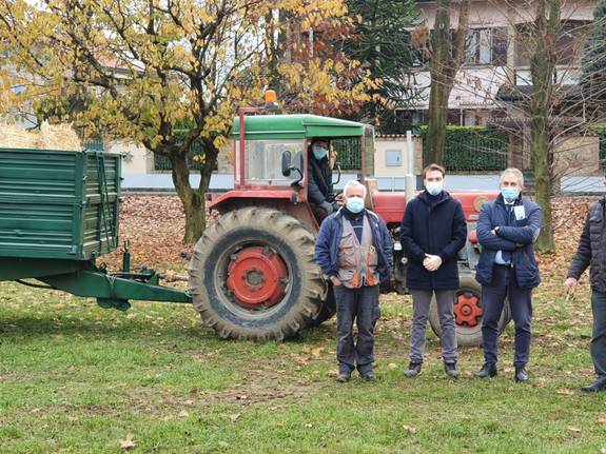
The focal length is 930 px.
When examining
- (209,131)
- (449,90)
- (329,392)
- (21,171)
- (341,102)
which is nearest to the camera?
(329,392)

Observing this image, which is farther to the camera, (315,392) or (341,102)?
(341,102)

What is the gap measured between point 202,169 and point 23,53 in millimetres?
3936

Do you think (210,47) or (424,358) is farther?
(210,47)

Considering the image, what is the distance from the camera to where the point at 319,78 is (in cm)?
1633

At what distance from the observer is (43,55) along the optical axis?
16.2m

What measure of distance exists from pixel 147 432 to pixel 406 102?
2530cm

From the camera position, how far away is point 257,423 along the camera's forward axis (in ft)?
20.6

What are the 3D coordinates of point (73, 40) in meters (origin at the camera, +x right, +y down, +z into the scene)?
(-3.83, -3.11, 15.53)

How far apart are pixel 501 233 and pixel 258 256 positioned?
2.85 m

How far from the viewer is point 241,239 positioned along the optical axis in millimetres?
9508

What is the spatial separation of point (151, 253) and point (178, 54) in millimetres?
4853

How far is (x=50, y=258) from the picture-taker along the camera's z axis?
368 inches

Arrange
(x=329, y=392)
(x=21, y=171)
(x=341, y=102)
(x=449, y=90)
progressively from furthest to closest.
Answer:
1. (x=449, y=90)
2. (x=341, y=102)
3. (x=21, y=171)
4. (x=329, y=392)

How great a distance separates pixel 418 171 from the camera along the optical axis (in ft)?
92.6

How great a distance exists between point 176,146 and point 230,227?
25.2 ft

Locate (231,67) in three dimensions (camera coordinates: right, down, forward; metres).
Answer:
(-1.27, -2.82, 16.52)

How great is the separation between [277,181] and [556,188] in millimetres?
10363

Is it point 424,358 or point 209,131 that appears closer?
point 424,358

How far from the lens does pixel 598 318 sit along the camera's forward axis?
24.2ft

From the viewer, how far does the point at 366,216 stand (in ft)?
25.8

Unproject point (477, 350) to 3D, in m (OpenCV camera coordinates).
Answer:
(1.71, 1.20, 9.08)

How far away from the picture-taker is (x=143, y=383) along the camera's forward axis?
7579mm
